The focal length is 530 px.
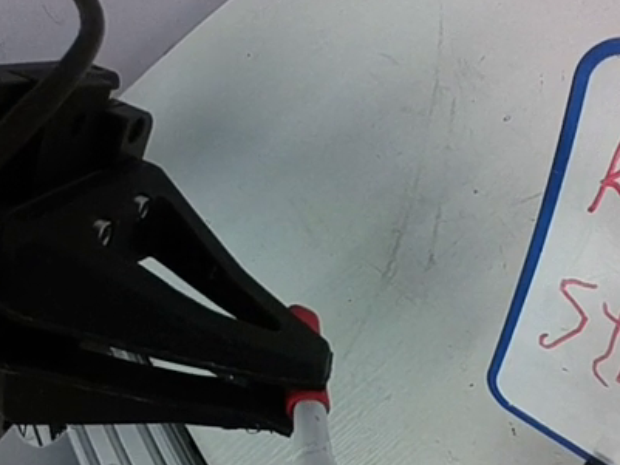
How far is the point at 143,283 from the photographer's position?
0.111m

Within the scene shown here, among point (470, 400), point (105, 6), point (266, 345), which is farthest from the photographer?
point (105, 6)

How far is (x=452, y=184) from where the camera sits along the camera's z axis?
1.217ft

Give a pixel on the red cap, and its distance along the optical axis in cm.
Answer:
(308, 396), 12.6 cm

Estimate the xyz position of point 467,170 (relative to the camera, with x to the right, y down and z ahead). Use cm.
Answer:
(11.3, -4.5, 37.0)

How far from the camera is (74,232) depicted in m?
0.107

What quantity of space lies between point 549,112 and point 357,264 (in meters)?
0.184

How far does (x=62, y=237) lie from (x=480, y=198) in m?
0.308

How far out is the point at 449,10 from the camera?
435 mm

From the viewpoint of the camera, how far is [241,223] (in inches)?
16.90

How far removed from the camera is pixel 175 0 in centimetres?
55.5

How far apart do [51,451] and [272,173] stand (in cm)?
31.6

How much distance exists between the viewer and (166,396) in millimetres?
119

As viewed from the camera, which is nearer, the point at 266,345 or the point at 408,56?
the point at 266,345

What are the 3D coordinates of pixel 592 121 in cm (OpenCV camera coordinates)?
(10.4, -4.3, 17.6)

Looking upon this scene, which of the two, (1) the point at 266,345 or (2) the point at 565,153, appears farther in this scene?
(2) the point at 565,153

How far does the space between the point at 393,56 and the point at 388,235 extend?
0.166m

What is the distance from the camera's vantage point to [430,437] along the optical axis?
309 mm
